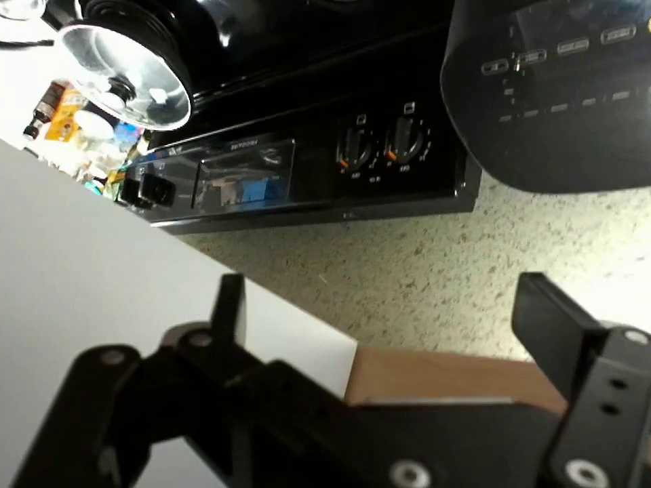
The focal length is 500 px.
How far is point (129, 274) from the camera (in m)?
0.239
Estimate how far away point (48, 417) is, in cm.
9.1
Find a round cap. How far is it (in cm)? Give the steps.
Position in the image: (125, 76)
Opposite edges: (63, 58), (190, 94)
Size in the image = sqrt((190 - 63)^2 + (94 - 58)^2) = 132 px
Physical size ≈ 24.3 cm
Depth = focal length * physical size / size in the image = 500 * 24.3 / 132 = 92.0 cm
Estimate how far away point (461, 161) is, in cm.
60.8
